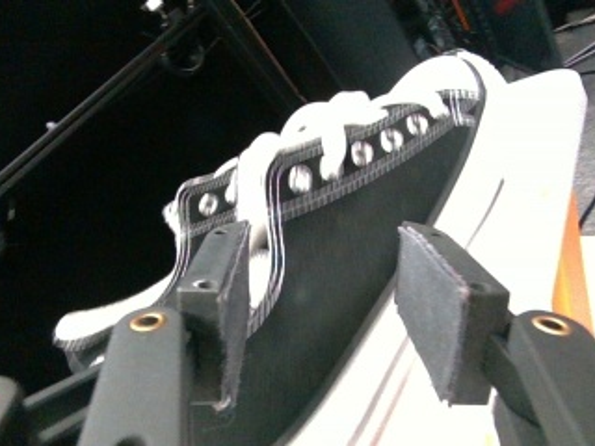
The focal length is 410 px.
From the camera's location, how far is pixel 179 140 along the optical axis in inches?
52.36

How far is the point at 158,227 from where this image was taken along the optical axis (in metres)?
1.263

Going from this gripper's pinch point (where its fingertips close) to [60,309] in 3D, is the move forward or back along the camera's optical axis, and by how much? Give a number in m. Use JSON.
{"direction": "forward", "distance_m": 0.966}

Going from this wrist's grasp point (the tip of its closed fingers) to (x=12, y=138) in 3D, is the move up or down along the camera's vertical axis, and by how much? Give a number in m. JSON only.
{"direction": "up", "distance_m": 0.228}

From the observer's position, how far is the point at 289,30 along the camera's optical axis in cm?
145.1

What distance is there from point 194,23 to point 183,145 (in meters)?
0.436

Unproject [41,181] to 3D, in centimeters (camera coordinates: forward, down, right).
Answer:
(105.6, -11.2, -68.7)

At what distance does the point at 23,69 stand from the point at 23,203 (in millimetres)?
363

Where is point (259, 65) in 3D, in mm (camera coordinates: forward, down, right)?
(1431, -559, -136)

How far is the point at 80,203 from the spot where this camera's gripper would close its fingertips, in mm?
1187

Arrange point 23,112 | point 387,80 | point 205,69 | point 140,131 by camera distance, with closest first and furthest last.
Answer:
point 23,112 < point 140,131 < point 205,69 < point 387,80

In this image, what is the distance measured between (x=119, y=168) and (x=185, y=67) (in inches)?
16.77

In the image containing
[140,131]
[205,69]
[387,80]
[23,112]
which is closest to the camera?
[23,112]

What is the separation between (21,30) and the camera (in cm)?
105.3

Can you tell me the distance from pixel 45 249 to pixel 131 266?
23.3 centimetres

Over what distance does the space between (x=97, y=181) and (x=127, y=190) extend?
0.088m

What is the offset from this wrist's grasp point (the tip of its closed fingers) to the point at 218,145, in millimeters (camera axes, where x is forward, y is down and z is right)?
(1305, -279, -284)

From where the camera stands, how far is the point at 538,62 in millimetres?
1594

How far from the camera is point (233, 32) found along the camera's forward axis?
137.9 cm

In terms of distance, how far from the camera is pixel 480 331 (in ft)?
0.248

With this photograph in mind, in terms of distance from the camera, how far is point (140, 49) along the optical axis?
1269 mm

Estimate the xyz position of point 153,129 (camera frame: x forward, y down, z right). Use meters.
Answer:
(1.274, -0.300, -0.461)

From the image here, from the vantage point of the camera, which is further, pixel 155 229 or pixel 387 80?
pixel 387 80

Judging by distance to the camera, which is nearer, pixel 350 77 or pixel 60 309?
pixel 60 309

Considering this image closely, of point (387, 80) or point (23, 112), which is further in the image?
point (387, 80)

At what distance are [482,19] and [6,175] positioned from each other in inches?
76.28

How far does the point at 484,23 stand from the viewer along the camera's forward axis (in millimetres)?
1824
